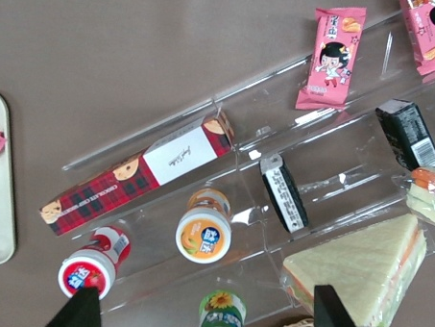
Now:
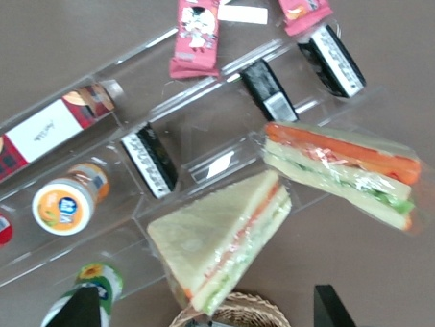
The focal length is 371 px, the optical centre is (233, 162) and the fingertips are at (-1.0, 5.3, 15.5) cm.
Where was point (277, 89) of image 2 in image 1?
[426, 134]
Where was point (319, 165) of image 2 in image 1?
out of view
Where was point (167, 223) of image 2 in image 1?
[308, 260]
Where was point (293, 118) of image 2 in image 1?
out of view
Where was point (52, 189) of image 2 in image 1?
[197, 219]
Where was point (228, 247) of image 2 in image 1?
[385, 293]
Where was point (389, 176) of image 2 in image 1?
out of view
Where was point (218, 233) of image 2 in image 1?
[373, 277]
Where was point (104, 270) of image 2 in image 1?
[233, 299]
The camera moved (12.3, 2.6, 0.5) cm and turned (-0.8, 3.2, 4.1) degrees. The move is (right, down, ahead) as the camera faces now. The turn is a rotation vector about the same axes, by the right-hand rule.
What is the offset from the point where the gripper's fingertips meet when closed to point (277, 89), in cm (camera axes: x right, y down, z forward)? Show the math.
Same point in image 1: (426, 134)
Lens distortion: small
With the camera's turn undone = (426, 134) rotated by (0.8, -3.2, -4.1) degrees = (398, 117)
Shift in x = 398 - 277 = 121 px
Pixels from centre = 398 - 233 = 165 px
Depth = (focal length * move right - pixels from centre * move ahead) / shift = (371 * 12.3 - 165 * 0.5) / 121 = (4563.3 - 82.5) / 121 = 4480.8 / 121 = 37.0 cm
Right of the camera = (x - centre x) * depth / focal length = (277 - 233) * 37.0 / 371 = 4.4 cm
Down from the camera = (y - centre y) * depth / focal length = (89 - 162) * 37.0 / 371 = -7.3 cm
From the fingertips = (right, down, depth) - fingertips = (4.4, -7.3, 37.0) - (-1.0, 5.3, 15.5) = (5.4, -12.6, 21.5) cm
Between the fingers? no
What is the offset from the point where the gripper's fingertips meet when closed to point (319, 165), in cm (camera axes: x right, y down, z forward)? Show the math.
Same point in image 1: out of view, so can't triangulate
Depth ~ 32.4 cm
Right of the camera = (x - centre x) * depth / focal length = (319 - 233) * 32.4 / 371 = 7.5 cm
Down from the camera = (y - centre y) * depth / focal length = (165 - 162) * 32.4 / 371 = 0.3 cm
From the fingertips = (right, down, depth) - fingertips = (7.5, 0.3, 32.4) - (-1.0, 5.3, 15.5) = (8.5, -5.0, 16.9) cm
Between the fingers? no
